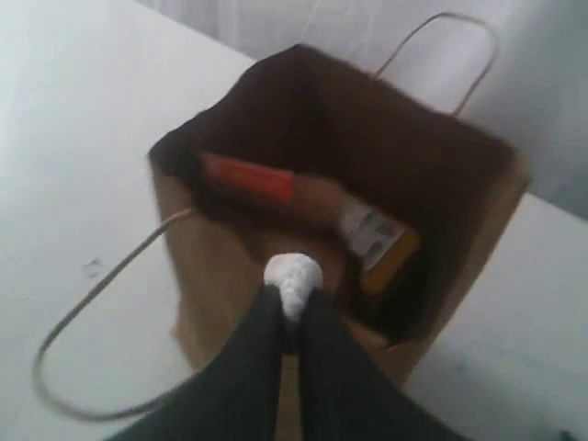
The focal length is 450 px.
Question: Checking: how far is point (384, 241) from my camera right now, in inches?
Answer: 14.8 inches.

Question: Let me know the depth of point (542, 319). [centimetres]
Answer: 52.2 centimetres.

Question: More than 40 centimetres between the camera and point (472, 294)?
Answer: Yes.

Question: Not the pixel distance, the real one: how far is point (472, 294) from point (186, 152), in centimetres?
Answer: 40.6 centimetres.

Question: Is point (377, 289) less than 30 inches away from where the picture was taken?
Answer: Yes.

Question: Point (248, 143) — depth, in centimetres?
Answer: 37.9 centimetres.

